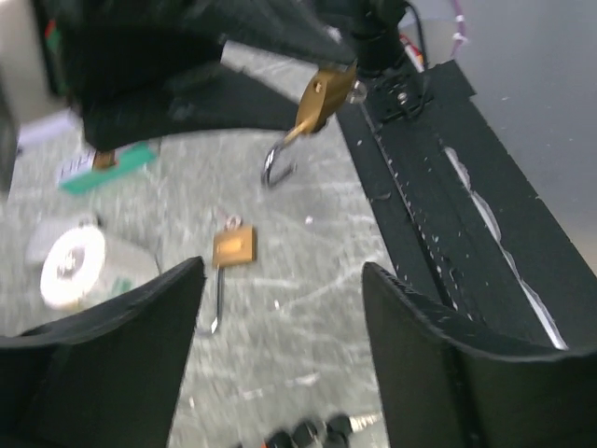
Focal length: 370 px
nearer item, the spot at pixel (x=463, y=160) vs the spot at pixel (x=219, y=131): spot at pixel (x=219, y=131)
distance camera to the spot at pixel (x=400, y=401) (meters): 0.091
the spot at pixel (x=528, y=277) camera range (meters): 0.324
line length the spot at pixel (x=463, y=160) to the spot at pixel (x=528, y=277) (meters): 0.139
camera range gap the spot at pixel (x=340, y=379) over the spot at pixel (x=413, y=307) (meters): 0.260
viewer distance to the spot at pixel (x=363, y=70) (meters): 0.482
